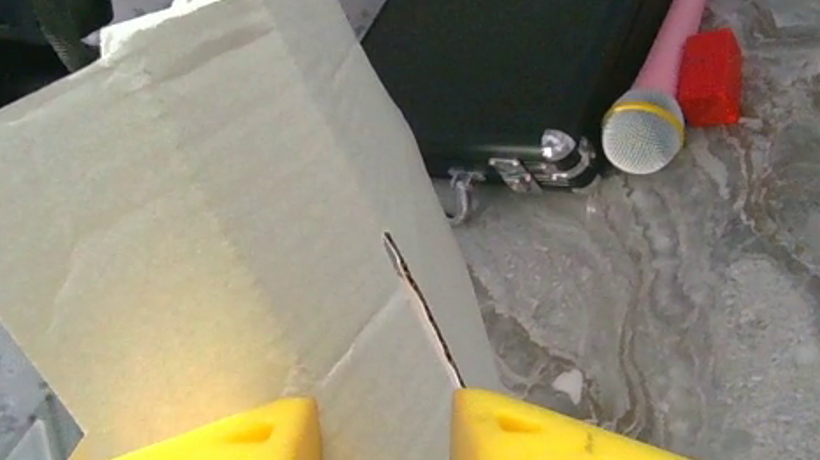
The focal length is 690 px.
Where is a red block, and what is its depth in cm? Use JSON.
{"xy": [710, 90], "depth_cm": 43.8}
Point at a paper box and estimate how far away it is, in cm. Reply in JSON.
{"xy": [202, 227], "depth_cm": 8.9}
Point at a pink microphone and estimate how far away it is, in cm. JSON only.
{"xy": [643, 125], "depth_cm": 43.6}
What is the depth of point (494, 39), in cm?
55.4
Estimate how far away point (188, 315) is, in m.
0.092
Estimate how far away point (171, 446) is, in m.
0.075
